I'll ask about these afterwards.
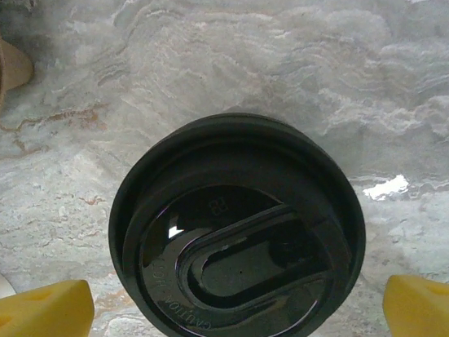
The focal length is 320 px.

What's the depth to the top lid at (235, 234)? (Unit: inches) 3.7
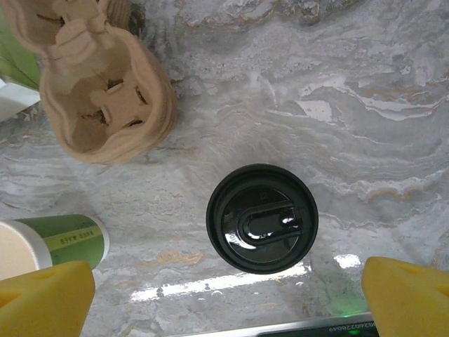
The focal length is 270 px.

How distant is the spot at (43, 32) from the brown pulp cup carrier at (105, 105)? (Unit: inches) 3.5
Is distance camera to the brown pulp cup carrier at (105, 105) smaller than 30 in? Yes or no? yes
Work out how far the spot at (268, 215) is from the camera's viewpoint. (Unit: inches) 8.1
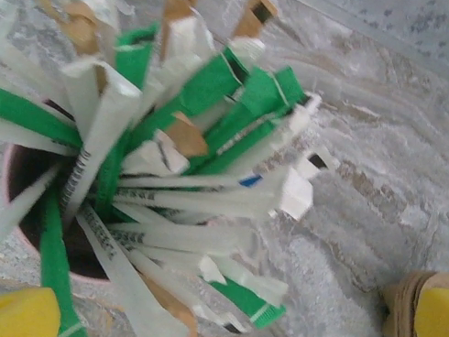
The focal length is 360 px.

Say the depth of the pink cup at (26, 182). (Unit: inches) 7.2
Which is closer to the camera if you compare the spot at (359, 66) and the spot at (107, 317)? spot at (107, 317)
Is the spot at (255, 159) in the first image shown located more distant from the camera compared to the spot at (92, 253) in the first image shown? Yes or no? no
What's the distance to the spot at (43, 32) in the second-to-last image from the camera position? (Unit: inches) 10.3
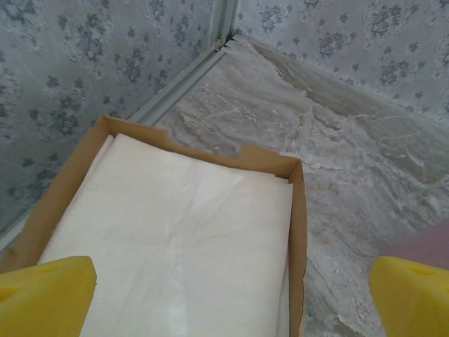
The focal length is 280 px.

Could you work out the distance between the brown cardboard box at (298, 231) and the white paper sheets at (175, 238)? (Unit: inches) 4.4
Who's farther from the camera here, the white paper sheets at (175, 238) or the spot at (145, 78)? spot at (145, 78)
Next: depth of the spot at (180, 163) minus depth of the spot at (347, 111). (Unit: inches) -5.6
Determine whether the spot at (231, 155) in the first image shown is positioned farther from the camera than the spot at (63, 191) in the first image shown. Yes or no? no
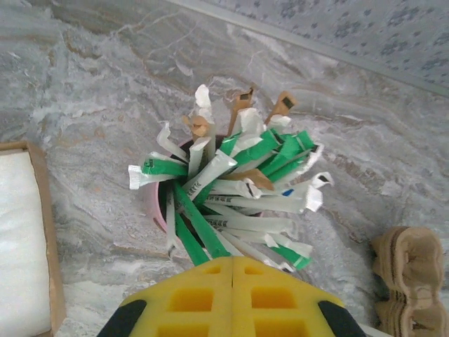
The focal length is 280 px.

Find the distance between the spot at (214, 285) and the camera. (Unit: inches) 2.8
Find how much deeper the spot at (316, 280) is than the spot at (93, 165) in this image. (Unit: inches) 3.5
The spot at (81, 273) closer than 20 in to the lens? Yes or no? yes
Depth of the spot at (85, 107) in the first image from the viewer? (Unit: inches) 6.9
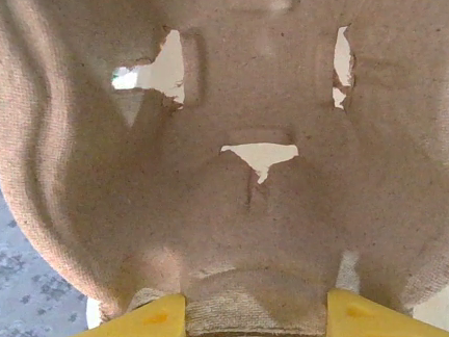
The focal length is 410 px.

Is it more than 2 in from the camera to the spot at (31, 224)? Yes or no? yes
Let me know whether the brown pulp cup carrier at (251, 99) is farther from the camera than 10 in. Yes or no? no
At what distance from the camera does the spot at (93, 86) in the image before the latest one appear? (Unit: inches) 14.6
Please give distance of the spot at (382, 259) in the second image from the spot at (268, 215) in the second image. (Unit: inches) 4.7
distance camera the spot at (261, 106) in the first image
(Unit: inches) 6.2
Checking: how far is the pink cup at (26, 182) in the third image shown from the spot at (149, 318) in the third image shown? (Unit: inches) 4.1
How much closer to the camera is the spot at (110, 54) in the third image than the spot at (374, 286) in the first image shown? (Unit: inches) 1.5
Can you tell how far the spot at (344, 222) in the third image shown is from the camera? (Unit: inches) 16.8
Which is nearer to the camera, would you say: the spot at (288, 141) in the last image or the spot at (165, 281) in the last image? spot at (165, 281) in the last image
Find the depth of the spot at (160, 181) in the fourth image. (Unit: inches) 10.8
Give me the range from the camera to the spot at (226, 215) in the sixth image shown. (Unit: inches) 3.9
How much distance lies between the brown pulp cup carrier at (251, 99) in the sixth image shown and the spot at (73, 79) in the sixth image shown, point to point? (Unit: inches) 2.0
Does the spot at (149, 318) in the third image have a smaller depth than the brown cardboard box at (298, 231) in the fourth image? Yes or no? yes
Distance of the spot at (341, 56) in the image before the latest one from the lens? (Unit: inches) 21.2
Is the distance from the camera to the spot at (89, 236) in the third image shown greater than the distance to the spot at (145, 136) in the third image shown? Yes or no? yes
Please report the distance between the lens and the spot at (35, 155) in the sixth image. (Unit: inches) 3.2
